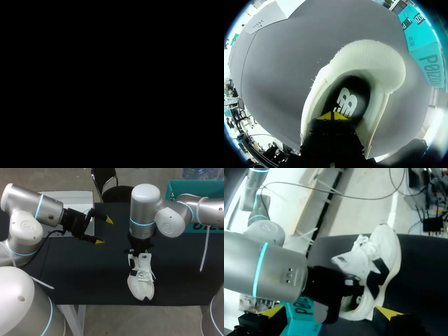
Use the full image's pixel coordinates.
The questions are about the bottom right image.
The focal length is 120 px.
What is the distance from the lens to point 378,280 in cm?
28.1

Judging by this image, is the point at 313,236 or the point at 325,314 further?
the point at 313,236

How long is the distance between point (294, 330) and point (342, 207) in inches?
102.64

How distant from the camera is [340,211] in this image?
2653mm

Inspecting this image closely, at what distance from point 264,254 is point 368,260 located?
0.732 feet

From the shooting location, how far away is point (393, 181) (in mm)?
1457

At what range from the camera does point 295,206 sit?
116.57 inches

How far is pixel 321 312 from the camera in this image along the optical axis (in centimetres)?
21.2

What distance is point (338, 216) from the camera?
266.2cm

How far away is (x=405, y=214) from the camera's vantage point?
1158 millimetres

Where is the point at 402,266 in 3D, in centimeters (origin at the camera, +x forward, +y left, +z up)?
(29.2, -18.1, -3.4)

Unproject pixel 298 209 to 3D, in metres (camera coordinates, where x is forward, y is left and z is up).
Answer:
(3.008, 1.006, 1.165)

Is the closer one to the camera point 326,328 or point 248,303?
point 326,328

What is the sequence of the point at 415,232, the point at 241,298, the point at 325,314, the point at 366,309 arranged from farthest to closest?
the point at 241,298 → the point at 415,232 → the point at 366,309 → the point at 325,314

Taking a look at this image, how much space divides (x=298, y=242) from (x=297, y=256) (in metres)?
3.05

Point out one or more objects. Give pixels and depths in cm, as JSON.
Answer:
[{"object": "shoe", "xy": [379, 256], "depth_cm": 29.1}]

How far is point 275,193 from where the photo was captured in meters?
2.67

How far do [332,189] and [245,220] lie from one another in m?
2.40
